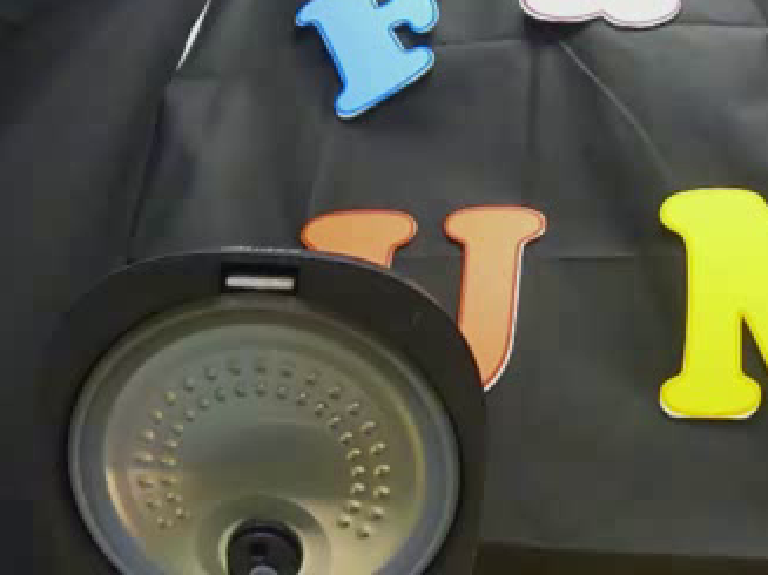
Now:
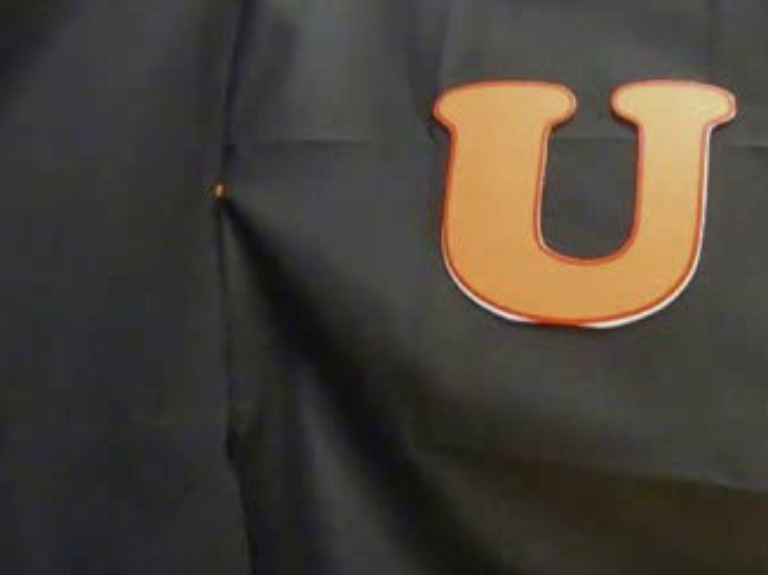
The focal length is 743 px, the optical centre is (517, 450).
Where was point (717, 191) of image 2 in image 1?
[527, 297]
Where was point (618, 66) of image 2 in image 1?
[452, 195]
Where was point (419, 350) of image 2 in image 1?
hidden
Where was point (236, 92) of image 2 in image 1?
[139, 213]
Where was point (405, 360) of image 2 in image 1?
hidden
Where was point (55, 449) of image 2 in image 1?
out of view
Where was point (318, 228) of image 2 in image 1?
hidden
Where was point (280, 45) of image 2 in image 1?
[180, 174]
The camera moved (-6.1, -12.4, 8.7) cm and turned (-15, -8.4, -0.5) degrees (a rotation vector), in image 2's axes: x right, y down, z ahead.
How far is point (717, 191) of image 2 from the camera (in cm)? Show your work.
In image 1: (527, 297)
Lens distortion: too large to triangulate
Depth ≈ 63.8 cm
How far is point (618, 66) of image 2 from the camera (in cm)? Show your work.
In image 1: (452, 195)
Lens distortion: too large to triangulate
Depth ≈ 64.7 cm
